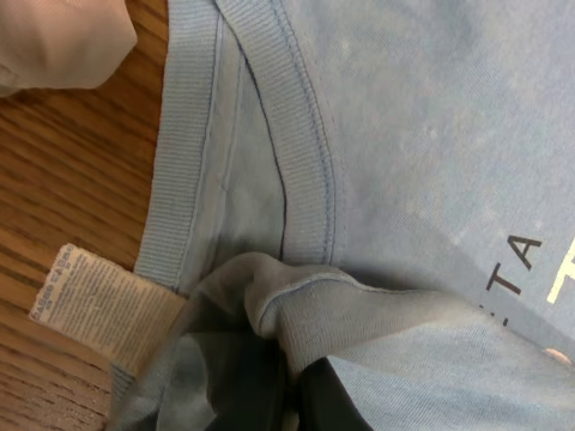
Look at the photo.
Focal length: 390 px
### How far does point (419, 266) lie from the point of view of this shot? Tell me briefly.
0.140 meters or so.

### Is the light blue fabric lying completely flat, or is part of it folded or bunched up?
Part of the fabric is folded and bunched up near the bottom of the picture.

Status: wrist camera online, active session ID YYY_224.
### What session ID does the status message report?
Session ID YYY_224

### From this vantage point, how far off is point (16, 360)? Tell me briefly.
Point (16, 360) sits about 0.123 meters away.

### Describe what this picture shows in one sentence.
A close-up of a light blue shirt with a ribbed collar, a printed tag and some dark lettering, partly bunched up on a brown wood-grain surface.

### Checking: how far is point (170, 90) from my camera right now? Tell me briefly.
It's roughly 0.125 meters from the lens.

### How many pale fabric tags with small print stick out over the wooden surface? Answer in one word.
One

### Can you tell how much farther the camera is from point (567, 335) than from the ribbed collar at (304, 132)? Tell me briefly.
My estimate is 0.021 meters.

